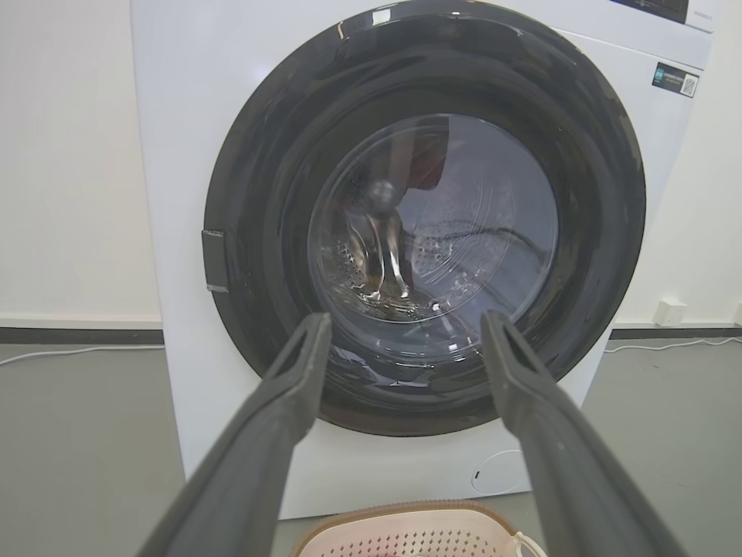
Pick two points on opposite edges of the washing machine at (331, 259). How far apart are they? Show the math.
True span ≈ 53.6 cm
Opposite edges: (155, 259), (636, 259)
Apparent span = 636 - 155 = 481 px
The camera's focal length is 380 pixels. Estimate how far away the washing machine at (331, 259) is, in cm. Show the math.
Distance from the camera = focal length * true span / apparent span = 380 * 53.6 / 481 = 42.3 cm
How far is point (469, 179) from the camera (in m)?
0.429
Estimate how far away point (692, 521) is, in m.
0.622
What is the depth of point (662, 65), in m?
0.414
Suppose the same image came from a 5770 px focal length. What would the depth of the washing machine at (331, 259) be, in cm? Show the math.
Distance from the camera = focal length * true span / apparent span = 5770 * 53.6 / 481 = 643.0 cm
